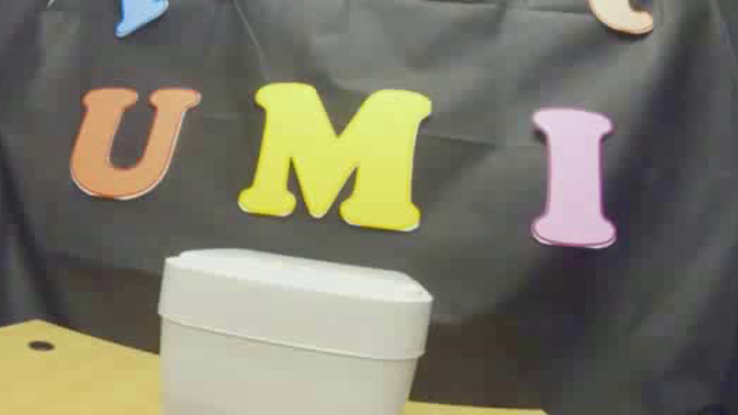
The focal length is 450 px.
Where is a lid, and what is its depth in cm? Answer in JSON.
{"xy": [263, 296], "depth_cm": 30.2}
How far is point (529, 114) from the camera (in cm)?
76.3
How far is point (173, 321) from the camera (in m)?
0.314
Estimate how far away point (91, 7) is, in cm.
93.5
